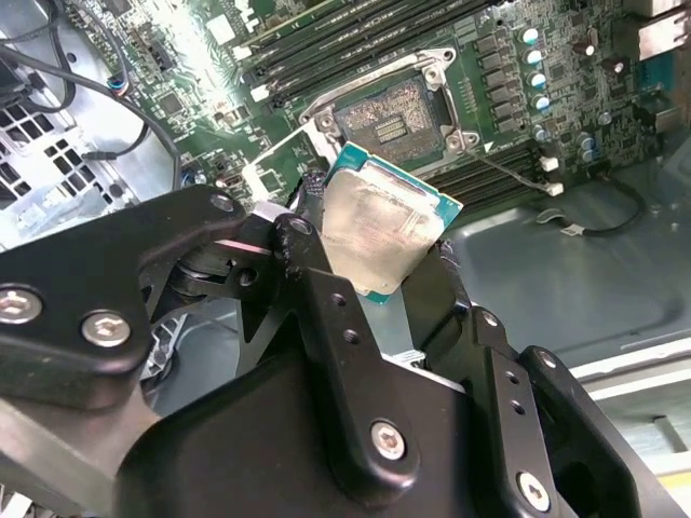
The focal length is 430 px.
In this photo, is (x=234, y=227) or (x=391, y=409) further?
(x=234, y=227)

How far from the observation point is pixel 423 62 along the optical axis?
252mm

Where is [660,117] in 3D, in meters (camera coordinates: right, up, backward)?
(0.185, 0.082, -0.247)

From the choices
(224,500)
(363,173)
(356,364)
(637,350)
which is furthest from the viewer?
(637,350)

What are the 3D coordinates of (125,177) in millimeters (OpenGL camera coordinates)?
(-161, 59, -315)

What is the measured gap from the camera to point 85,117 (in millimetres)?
290

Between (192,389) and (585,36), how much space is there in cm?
34.1

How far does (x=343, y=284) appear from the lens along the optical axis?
0.09 meters

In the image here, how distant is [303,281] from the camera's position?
0.291ft

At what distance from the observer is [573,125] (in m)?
0.28

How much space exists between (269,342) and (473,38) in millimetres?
230

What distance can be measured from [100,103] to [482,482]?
12.41 inches

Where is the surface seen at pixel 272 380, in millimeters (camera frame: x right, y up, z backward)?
(-12, -20, -70)

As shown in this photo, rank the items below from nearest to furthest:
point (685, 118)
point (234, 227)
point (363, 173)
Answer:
point (234, 227) → point (363, 173) → point (685, 118)

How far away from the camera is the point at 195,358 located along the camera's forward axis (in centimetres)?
33.8

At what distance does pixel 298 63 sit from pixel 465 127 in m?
0.11

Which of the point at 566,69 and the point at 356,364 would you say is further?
the point at 566,69

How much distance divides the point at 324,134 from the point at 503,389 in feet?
0.72

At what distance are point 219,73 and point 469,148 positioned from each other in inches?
6.50

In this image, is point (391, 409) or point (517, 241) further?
point (517, 241)

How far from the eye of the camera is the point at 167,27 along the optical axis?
0.24 metres

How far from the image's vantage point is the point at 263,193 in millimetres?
263

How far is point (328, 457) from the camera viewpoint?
0.205 feet
